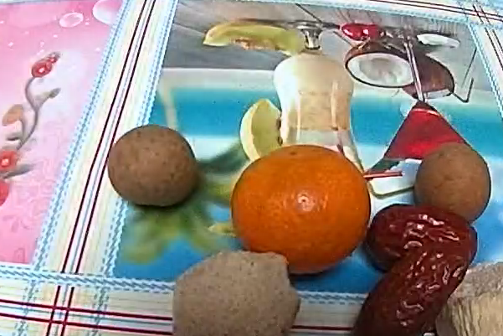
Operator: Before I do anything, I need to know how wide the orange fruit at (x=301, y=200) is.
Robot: 31 mm
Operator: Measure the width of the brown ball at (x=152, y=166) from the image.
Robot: 23 mm
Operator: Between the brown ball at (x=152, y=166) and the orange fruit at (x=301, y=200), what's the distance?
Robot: 40 mm
